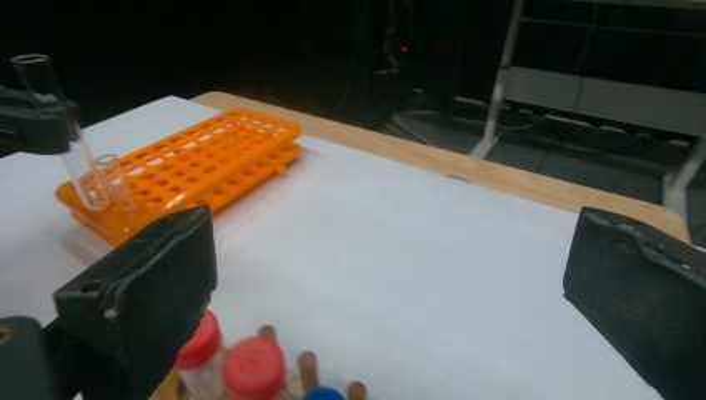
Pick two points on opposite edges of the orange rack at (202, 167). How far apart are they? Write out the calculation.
True span: about 24.4 cm
Opposite edges: (83, 223), (297, 127)
Span in the image = sqrt((297 - 83)^2 + (223 - 127)^2) = 235 px
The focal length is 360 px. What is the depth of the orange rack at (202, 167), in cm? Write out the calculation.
Depth = focal length * true span / span in the image = 360 * 24.4 / 235 = 37.4 cm
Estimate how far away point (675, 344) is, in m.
0.06
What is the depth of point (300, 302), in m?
0.30
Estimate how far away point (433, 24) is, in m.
1.85
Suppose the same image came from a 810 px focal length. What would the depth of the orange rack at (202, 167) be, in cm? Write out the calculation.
Depth = focal length * true span / span in the image = 810 * 24.4 / 235 = 84.1 cm
